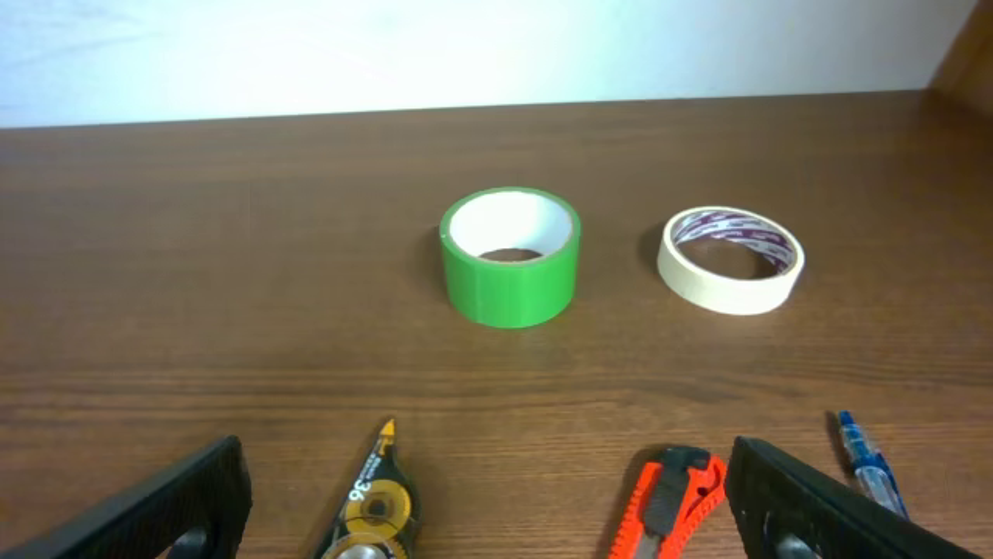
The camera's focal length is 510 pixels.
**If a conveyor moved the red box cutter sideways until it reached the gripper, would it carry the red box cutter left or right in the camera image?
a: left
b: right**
a: left

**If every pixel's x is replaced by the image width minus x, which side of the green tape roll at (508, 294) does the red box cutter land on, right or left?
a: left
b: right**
a: left

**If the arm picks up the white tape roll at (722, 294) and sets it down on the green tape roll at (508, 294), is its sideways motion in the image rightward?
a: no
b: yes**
a: no

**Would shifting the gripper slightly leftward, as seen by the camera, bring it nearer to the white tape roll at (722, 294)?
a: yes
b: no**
b: no

